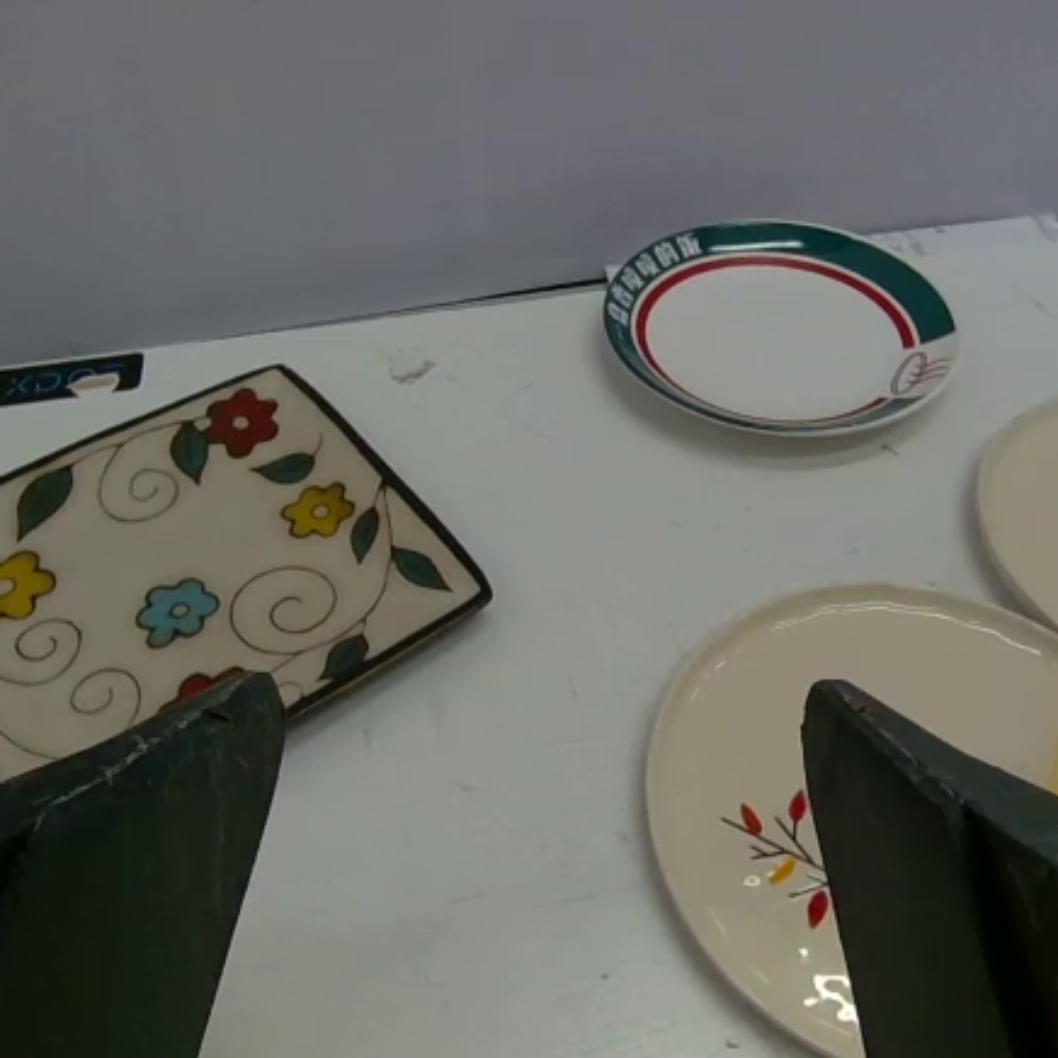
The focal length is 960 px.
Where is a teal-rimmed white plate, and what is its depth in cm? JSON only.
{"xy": [792, 328], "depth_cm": 55.7}
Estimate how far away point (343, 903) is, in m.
0.347
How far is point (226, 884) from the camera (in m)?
0.128
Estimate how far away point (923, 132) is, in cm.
60.4
